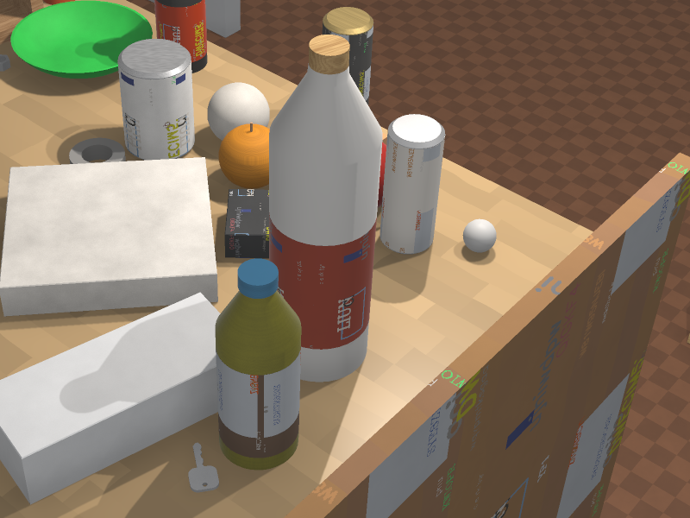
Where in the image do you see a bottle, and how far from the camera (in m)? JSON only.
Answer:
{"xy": [326, 210], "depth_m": 0.967}

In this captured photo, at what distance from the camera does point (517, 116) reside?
295.5 centimetres

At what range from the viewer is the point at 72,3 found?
1.504m

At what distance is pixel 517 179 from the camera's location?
2768 mm

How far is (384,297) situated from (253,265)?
0.905 feet

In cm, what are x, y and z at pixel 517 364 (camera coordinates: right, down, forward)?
(13.8, 8.5, 100.4)

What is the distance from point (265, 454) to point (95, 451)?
134mm

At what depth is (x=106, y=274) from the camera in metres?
1.133

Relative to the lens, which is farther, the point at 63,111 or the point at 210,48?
the point at 210,48

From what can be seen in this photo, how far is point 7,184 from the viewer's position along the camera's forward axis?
1.284 m

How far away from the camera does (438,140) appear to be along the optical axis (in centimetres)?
114.6

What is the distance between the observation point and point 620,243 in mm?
1076

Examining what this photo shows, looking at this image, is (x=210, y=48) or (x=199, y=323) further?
(x=210, y=48)

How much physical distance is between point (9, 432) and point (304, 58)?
2243 millimetres

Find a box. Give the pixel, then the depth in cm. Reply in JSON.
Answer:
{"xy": [107, 236], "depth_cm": 117.2}

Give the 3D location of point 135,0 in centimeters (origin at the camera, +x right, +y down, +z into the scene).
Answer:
(-54.8, -67.7, 329.0)

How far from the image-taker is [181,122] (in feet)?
4.261

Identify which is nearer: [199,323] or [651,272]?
[199,323]

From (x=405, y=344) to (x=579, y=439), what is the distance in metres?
0.244
